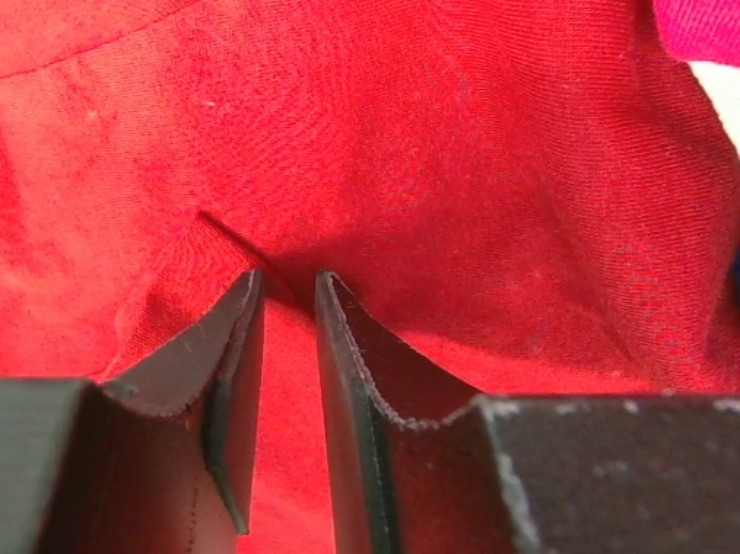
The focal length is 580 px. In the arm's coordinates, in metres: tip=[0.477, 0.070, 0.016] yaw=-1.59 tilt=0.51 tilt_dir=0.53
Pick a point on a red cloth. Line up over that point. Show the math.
Red cloth: pixel (117, 82)
Going straight down, the gripper lands at: (289, 283)
Offset right in the picture ≈ -0.042 m
Offset up in the picture ≈ 0.050 m
Picture right, in the arm's axes = (cos(yaw), sin(yaw)) = (cos(-1.59), sin(-1.59)) = (-0.019, -1.000)
Picture up, in the arm's axes = (-sin(yaw), cos(yaw)) = (1.000, -0.019)
Move = offset right · picture right + offset up · picture up = -0.042 · (-0.019, -1.000) + 0.050 · (1.000, -0.019) = (0.051, 0.041) m
New position = tip + move = (0.477, 0.070) + (0.051, 0.041) = (0.528, 0.111) m
Length of the move = √(0.051² + 0.041²) = 0.065 m
Already lined up (within 0.02 m)? 0.065 ≥ 0.02, so no
